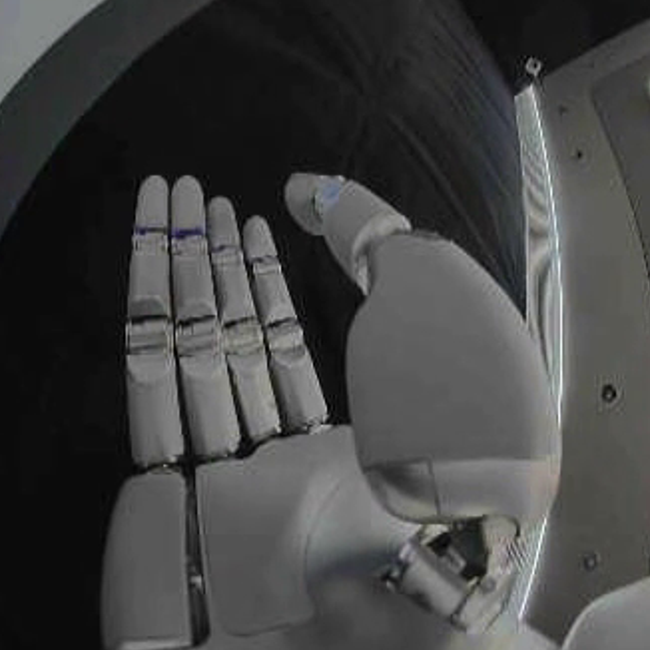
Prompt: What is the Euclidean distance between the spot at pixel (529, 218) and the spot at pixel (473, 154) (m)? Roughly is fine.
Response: 0.9 m

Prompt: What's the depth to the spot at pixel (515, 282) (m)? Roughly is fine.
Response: 1.4 m

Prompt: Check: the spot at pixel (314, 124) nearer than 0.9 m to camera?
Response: yes

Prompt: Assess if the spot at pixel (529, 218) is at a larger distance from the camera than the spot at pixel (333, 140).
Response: yes

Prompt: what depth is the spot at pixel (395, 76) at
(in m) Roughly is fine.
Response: 0.9 m

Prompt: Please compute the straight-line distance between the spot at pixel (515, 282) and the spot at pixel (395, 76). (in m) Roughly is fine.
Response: 1.2 m

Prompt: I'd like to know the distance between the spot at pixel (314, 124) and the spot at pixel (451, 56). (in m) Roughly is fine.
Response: 1.3 m

